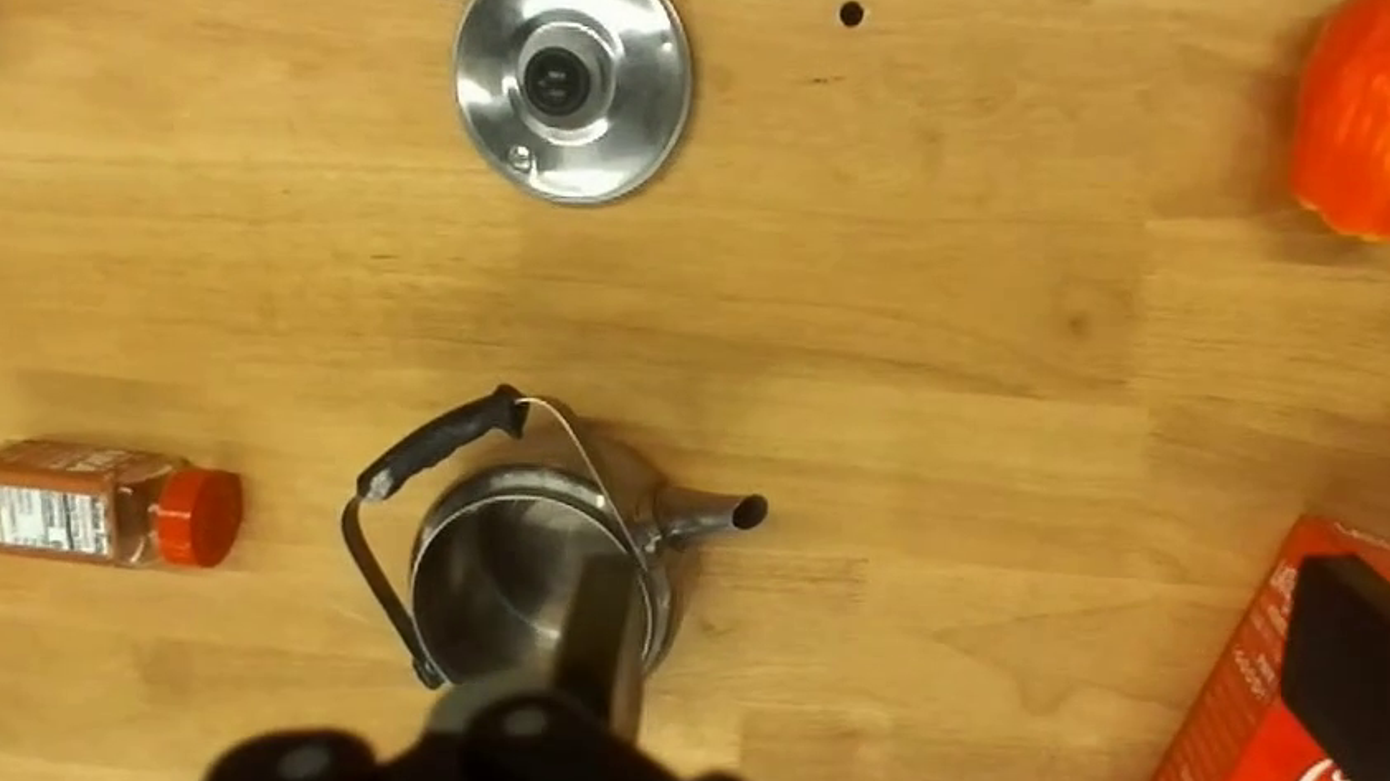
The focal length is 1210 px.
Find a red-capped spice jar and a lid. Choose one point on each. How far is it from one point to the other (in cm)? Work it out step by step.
Red-capped spice jar: pixel (73, 502), depth ≈ 51.2 cm
Lid: pixel (198, 511), depth ≈ 52.0 cm
Difference across the image ≈ 5.0 cm
Depth difference = 52.0 − 51.2 = 0.8 cm
Straight-line distance = √(difference across the image² + depth difference²) = √(5.0² + 0.8²) = 5.1 cm
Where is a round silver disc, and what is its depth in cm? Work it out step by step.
Position in the image: (573, 65)
Opposite edges: (454, 74), (690, 74)
Size in pixels = 690 − 454 = 236 px
Actual size ≈ 9.3 cm
Distance from the camera = focal length × actual size ÷ size in pixels = 1210 × 9.3 ÷ 236 = 47.7 cm
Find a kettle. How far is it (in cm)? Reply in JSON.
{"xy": [558, 506], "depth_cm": 46.1}
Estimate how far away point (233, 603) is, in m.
0.572
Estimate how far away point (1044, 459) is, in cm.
51.1
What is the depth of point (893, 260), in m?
0.491
